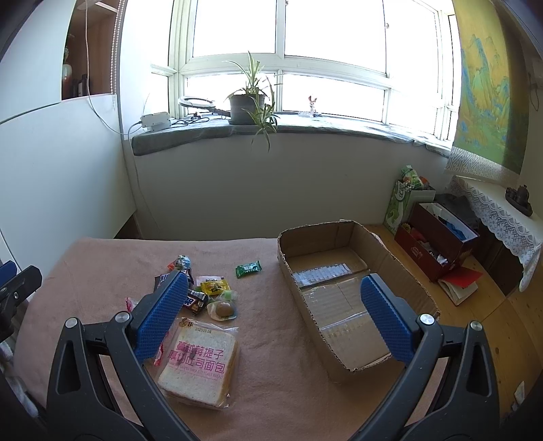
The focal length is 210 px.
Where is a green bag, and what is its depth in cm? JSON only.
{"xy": [412, 177], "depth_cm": 74.7}
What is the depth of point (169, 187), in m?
0.754
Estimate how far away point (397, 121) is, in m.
1.416
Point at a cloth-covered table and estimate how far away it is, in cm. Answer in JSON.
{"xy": [102, 258], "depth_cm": 35.1}
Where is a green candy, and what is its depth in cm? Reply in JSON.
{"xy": [248, 268], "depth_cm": 36.2}
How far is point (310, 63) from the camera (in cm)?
116.8
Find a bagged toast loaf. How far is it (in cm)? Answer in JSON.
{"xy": [199, 368], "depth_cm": 17.5}
